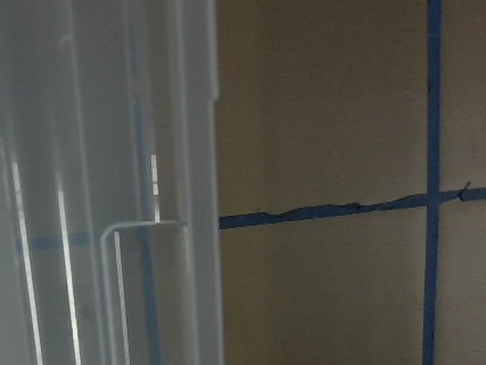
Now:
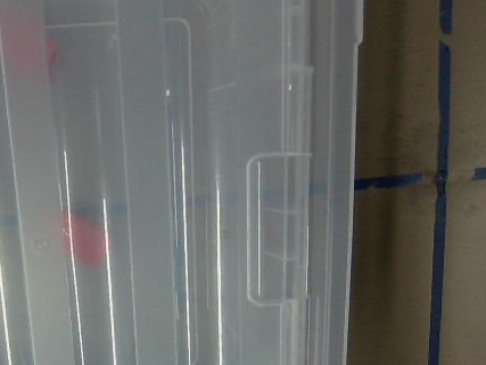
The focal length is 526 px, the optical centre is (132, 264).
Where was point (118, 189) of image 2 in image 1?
out of view
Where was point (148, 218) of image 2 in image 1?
out of view
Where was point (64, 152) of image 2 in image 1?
out of view
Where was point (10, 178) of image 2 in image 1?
out of view
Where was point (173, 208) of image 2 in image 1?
out of view
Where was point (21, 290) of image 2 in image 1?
out of view
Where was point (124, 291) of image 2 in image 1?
out of view
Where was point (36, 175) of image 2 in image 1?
out of view
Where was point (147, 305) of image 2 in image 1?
out of view
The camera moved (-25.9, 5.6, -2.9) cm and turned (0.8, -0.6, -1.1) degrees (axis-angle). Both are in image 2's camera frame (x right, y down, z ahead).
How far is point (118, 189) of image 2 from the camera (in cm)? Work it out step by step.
Match in image 1: out of view, so can't triangulate
Depth by eye ~ 28.9 cm
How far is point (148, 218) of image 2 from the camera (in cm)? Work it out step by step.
Match in image 1: out of view, so can't triangulate
Depth by eye ~ 29.3 cm
